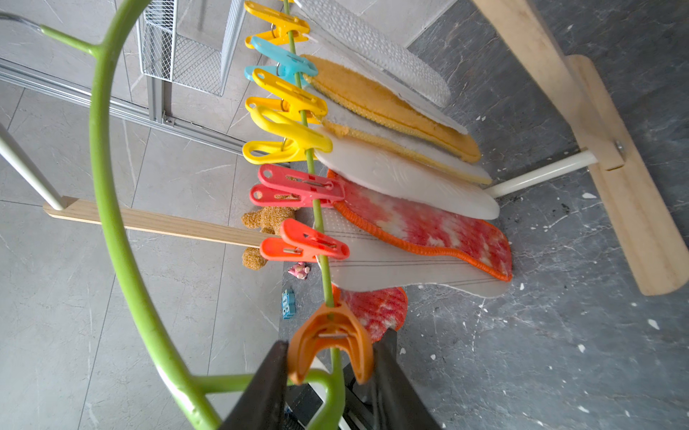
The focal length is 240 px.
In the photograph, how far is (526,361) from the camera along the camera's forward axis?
252 mm

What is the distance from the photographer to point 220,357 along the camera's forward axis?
2.279 feet

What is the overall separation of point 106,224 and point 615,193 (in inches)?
14.13

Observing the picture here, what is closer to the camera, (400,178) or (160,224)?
(400,178)

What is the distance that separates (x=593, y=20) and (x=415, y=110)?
224 mm

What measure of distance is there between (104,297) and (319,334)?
0.754m

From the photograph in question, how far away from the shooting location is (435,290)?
348mm

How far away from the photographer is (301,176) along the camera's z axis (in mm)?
138

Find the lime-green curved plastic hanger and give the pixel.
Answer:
(107, 186)

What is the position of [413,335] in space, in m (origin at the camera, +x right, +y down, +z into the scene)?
(0.124, 0.170, 0.365)

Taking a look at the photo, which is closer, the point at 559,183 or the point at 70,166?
the point at 559,183

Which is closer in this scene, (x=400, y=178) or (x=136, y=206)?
(x=400, y=178)

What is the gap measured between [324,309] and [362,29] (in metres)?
0.231

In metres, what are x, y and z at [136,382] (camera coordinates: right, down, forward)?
(-0.476, 0.381, 0.589)

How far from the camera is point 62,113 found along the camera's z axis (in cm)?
61.3

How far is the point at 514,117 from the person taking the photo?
298 millimetres

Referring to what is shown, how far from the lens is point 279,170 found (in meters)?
0.128

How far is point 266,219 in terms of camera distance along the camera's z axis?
2.430 ft
